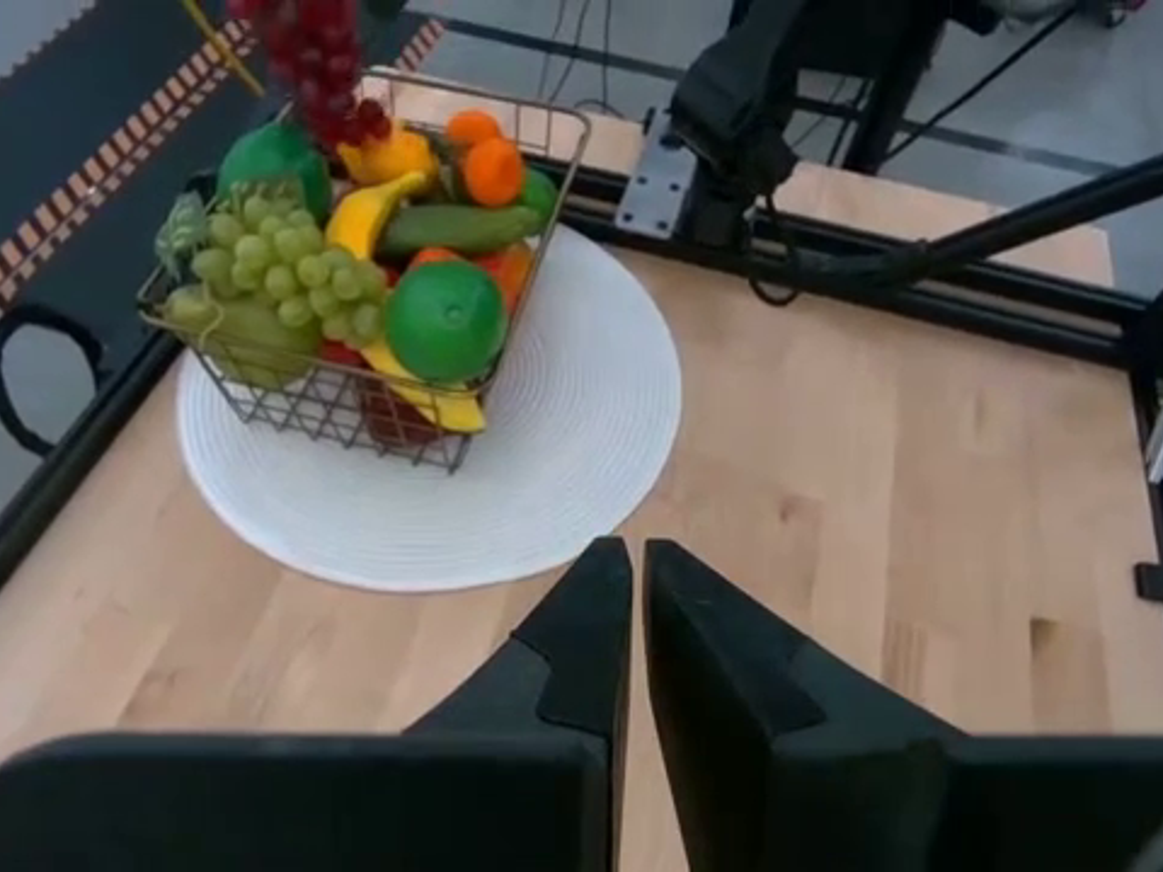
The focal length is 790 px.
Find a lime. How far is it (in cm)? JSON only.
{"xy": [444, 318], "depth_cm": 40.7}
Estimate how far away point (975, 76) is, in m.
2.470
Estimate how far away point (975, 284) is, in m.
0.668
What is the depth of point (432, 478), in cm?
54.0
